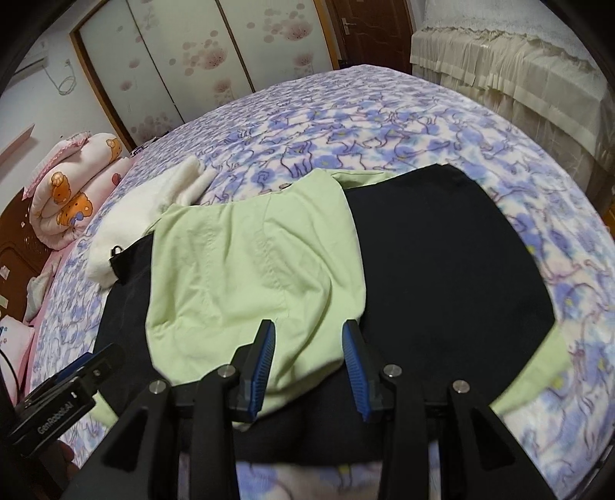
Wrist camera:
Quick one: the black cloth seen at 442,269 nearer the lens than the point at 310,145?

yes

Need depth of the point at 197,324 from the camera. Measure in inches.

~8.8 inches

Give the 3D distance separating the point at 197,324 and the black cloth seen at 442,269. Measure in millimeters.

~248 millimeters

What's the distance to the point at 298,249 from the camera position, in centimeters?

~22.3 centimeters

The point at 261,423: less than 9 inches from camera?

yes

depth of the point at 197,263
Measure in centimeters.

~26.6 centimeters

